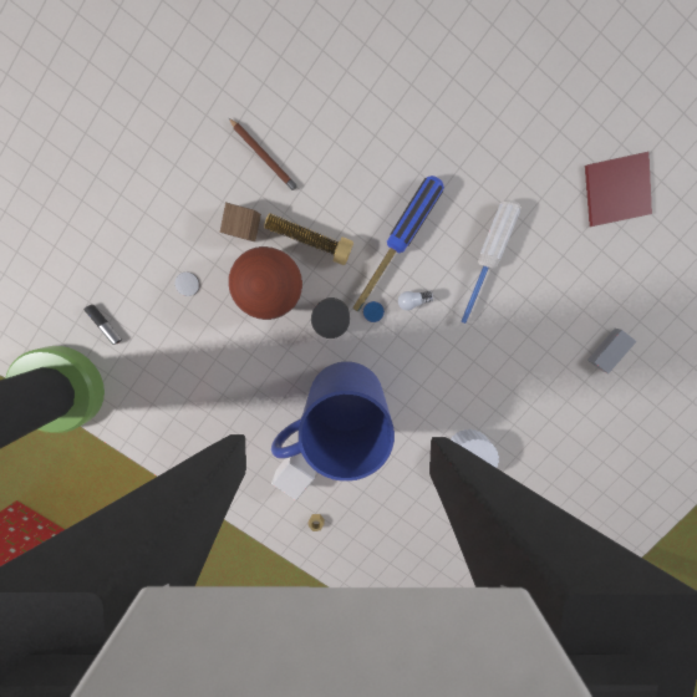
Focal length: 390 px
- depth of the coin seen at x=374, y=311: 395 millimeters.
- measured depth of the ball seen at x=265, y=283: 325 millimeters.
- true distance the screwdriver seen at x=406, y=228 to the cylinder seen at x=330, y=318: 109 millimeters.
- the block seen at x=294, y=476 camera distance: 397 millimeters.
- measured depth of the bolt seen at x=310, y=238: 364 millimeters.
